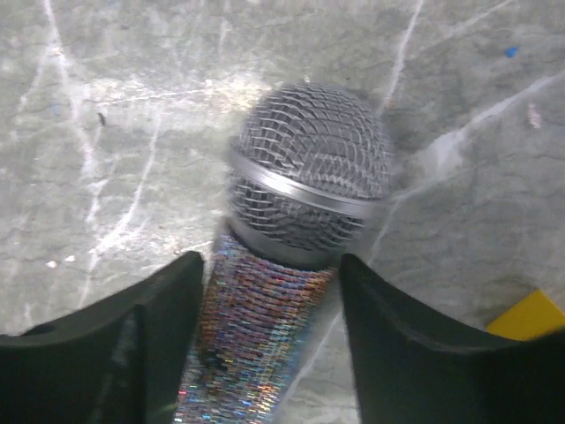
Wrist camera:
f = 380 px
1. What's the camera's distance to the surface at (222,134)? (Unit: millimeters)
about 149 millimeters
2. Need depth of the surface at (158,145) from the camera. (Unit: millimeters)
about 154 millimeters
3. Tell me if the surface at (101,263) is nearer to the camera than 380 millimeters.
yes
